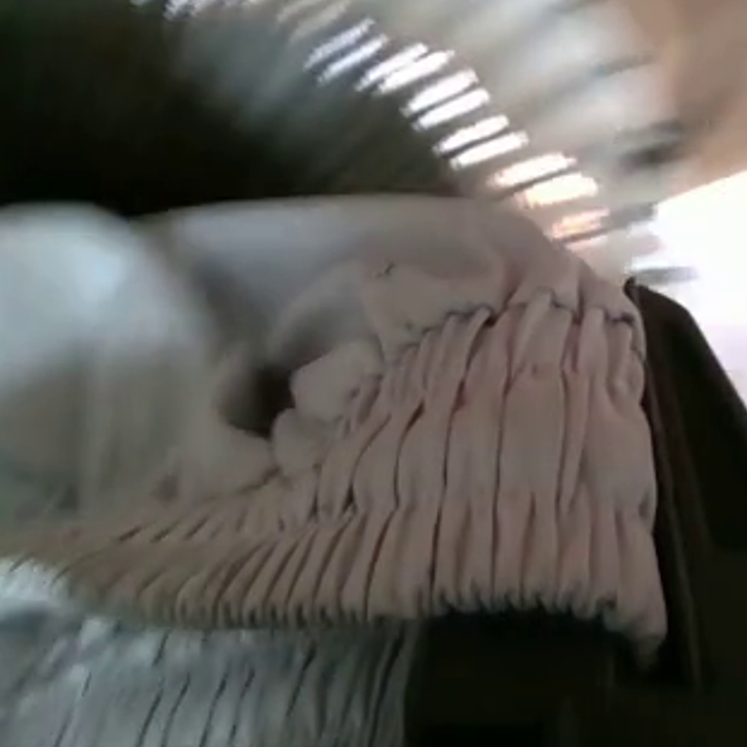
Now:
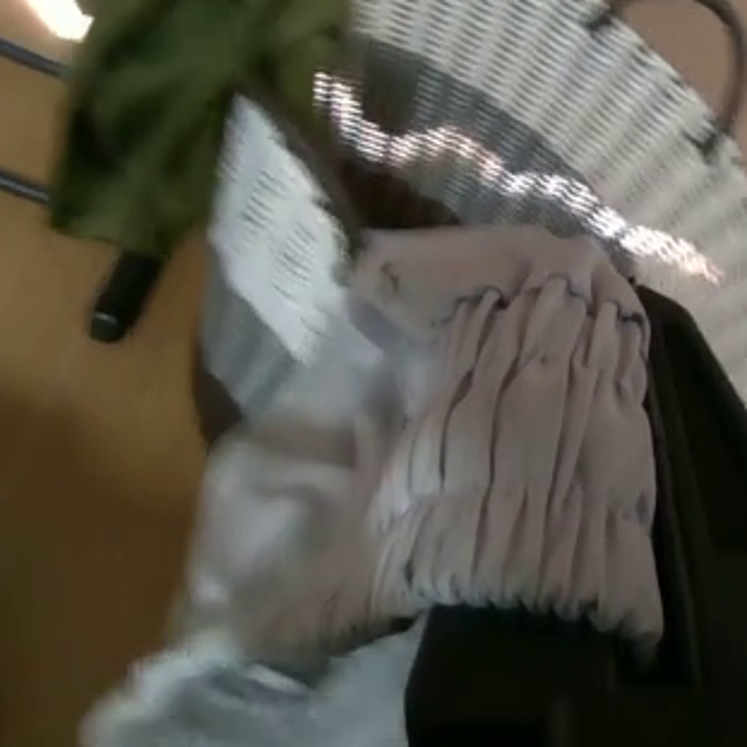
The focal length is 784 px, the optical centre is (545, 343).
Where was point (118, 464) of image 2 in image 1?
out of view
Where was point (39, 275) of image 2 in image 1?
out of view
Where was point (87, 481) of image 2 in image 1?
out of view
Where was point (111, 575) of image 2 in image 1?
out of view
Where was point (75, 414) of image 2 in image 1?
out of view
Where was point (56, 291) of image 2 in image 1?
out of view
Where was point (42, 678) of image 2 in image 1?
out of view
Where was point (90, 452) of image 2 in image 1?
out of view
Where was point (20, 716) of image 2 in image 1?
out of view
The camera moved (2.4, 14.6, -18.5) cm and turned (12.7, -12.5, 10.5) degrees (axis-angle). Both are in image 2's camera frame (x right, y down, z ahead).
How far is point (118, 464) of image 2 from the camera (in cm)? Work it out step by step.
Same point in image 1: out of view, so can't triangulate
Depth ≈ 72.9 cm
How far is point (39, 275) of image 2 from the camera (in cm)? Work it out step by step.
Same point in image 1: out of view, so can't triangulate
Depth ≈ 74.9 cm
